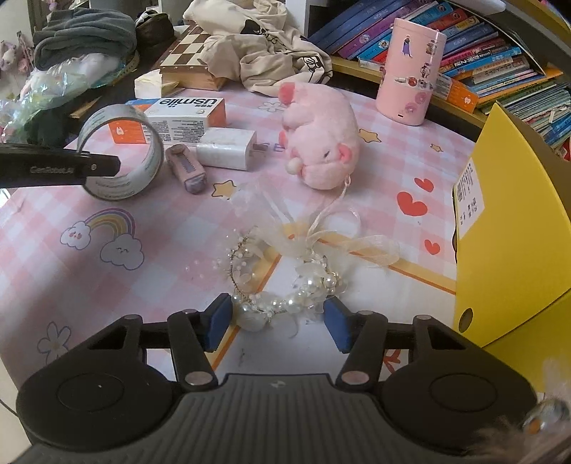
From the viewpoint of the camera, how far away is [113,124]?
26.6 cm

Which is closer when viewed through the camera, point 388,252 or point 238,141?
point 388,252

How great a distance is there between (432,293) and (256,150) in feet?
0.72

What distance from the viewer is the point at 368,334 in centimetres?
7.8

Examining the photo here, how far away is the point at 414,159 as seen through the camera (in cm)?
28.8

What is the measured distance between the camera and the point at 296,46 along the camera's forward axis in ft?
1.18

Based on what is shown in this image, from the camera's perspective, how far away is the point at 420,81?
29.0cm

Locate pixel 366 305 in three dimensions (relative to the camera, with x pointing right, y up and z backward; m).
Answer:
(0.062, -0.046, -0.170)

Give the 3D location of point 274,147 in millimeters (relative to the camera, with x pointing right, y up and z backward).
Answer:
(-2, 99, -280)

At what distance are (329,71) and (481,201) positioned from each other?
347 millimetres

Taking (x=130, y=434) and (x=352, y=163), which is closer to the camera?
(x=130, y=434)

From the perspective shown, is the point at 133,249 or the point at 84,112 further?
the point at 84,112

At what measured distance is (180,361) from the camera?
6.3cm

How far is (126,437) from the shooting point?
0.03 metres

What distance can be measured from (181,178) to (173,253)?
0.242 feet

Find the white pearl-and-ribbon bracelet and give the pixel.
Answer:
(282,282)

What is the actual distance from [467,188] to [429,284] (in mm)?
116

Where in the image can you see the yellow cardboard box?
(517, 228)

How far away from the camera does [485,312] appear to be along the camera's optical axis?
12.2 centimetres
